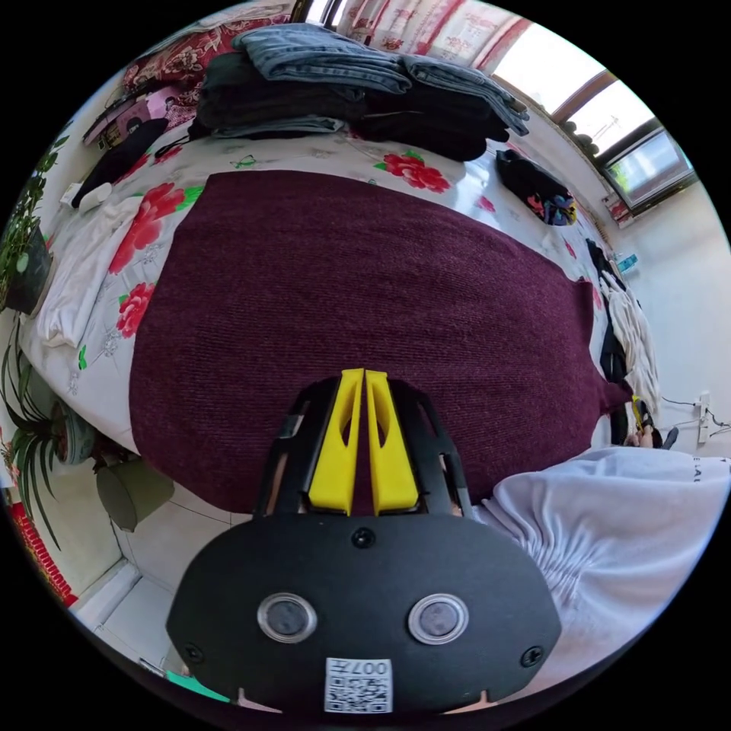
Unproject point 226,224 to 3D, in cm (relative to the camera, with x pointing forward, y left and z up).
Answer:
(22.3, 20.4, 21.1)

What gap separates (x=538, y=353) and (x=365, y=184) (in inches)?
16.96

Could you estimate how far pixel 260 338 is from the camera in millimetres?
217

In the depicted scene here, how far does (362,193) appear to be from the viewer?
0.930ft

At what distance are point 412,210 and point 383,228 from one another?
81 millimetres

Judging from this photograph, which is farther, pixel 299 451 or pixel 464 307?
pixel 464 307

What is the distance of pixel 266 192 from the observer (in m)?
0.243

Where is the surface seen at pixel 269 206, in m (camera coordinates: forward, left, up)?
(0.243, 0.148, 0.245)

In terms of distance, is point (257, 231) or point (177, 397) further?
point (257, 231)

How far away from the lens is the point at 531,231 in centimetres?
42.8

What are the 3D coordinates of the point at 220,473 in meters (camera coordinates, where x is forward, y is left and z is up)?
(0.180, 0.158, -0.107)

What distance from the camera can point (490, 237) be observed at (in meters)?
0.337

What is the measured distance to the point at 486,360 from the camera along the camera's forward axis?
28.4cm

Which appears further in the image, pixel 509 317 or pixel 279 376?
pixel 509 317

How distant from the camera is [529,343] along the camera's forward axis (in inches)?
12.55

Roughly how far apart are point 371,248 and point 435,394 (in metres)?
0.212

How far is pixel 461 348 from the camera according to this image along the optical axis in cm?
27.6

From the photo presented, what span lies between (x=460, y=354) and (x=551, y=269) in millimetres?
446

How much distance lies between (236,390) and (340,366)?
116mm

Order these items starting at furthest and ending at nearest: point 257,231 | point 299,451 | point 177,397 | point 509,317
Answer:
point 509,317, point 257,231, point 177,397, point 299,451

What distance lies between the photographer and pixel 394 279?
0.268 metres

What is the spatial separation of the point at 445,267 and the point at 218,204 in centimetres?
37.0

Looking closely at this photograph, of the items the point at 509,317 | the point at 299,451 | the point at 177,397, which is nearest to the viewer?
the point at 299,451
